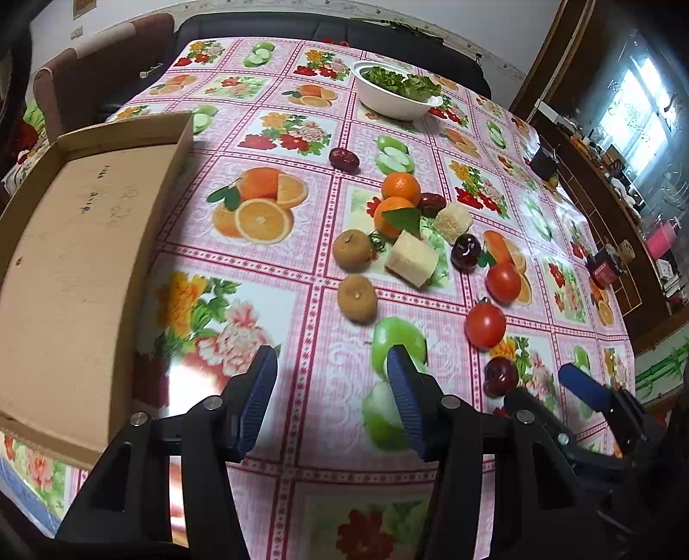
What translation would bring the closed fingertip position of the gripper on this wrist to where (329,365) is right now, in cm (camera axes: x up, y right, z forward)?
(-1.5, -0.1, 2.3)

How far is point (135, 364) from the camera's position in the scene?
124 millimetres

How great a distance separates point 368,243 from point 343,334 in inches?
2.48

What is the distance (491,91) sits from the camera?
1.107 meters

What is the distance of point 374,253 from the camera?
20.4cm

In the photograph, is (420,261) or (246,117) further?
(246,117)

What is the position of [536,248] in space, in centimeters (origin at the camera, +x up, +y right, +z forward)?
(4.4, 26.6, 26.7)

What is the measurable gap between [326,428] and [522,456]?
0.109 m

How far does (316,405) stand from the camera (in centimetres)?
14.0

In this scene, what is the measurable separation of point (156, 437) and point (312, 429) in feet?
0.295

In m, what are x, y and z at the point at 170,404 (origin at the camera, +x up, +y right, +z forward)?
(-0.069, -0.092, 0.120)

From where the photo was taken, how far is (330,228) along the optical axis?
0.682 ft

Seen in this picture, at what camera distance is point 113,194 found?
0.568ft

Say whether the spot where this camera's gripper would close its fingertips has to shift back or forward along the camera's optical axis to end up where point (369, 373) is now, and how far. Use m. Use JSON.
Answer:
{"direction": "forward", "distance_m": 0.025}

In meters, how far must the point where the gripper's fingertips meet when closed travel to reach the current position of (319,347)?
0.029

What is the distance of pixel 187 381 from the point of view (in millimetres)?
129

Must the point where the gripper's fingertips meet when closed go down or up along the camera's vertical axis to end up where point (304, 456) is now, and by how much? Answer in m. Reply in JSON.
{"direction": "down", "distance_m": 0.060}

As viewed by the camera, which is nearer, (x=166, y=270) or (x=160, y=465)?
(x=160, y=465)

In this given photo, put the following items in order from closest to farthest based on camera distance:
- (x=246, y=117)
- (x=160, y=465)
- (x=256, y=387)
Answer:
(x=160, y=465)
(x=256, y=387)
(x=246, y=117)

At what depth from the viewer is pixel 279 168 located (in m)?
0.234

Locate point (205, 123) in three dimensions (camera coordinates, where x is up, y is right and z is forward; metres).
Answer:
(0.193, -0.153, 0.254)

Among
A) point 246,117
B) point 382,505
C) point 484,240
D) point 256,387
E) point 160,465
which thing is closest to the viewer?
point 160,465

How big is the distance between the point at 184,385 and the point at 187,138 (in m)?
0.215

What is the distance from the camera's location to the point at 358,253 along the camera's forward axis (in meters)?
0.176

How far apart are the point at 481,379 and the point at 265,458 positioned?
157mm

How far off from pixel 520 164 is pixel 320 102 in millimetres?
410

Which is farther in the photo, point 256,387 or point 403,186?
point 403,186
